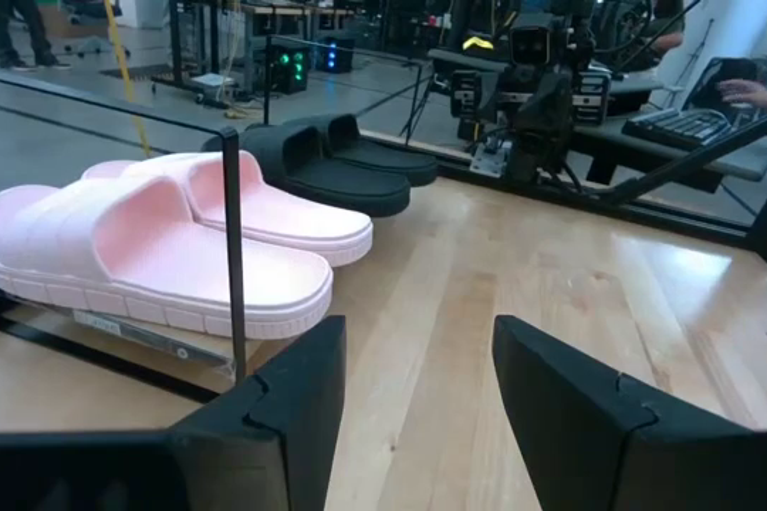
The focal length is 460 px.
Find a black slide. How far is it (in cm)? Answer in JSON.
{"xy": [348, 148], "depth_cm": 56.7}
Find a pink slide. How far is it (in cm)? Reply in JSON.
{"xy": [97, 246], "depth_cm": 26.8}
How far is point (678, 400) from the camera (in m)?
0.066
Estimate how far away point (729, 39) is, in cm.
317.0
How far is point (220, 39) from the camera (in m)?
3.958
